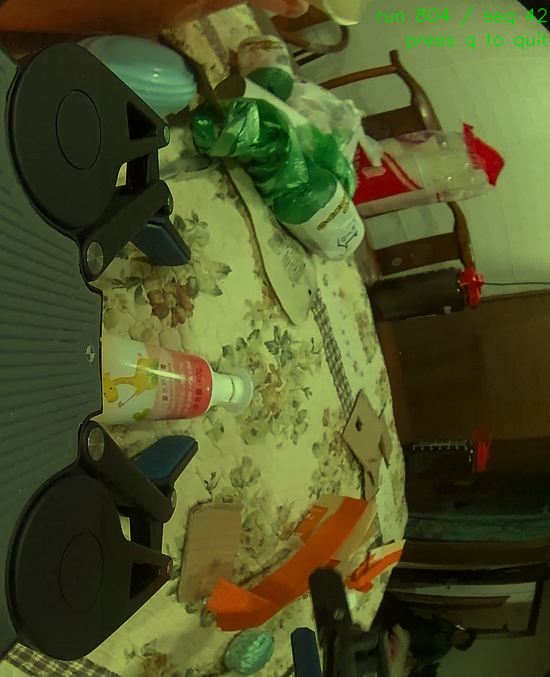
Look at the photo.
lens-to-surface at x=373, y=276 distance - 0.48 m
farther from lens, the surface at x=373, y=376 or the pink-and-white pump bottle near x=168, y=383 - the surface at x=373, y=376
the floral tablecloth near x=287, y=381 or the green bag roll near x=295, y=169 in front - the green bag roll
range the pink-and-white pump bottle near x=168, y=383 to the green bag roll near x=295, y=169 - 0.17 m
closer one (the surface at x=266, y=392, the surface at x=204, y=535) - the surface at x=204, y=535
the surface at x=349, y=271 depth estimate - 0.39 m
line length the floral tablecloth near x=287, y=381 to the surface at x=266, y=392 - 0.03 m
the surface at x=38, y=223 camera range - 0.04 m
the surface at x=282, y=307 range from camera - 0.25 m
